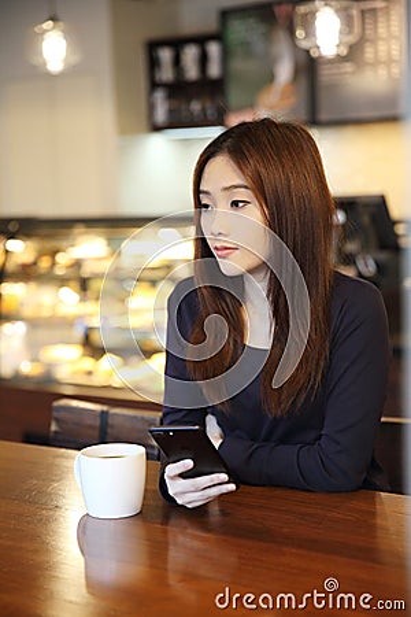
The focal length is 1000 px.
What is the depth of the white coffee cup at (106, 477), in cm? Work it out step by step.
Endpoints: (110, 443), (110, 519)
Physical size ≈ 11.5 cm
Size in pixels = 519 − 443 = 76 px
Distance from the camera = focal length × physical size / size in pixels = 1000 × 11.5 / 76 = 151.3 cm
